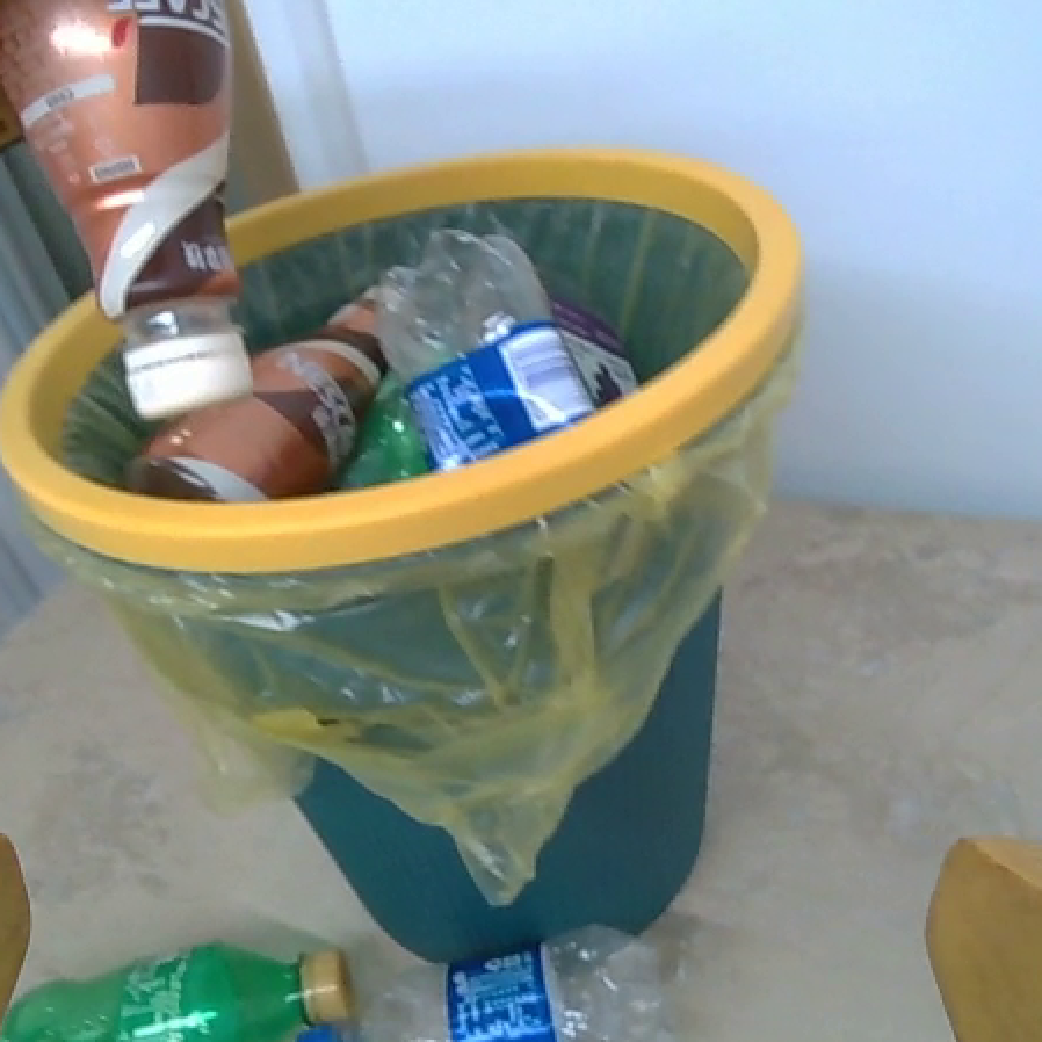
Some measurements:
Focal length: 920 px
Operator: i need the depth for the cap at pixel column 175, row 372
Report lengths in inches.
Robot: 9.5 inches
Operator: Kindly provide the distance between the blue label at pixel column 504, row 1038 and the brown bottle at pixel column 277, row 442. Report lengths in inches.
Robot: 9.7 inches
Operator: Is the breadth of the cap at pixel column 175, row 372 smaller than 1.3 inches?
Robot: yes
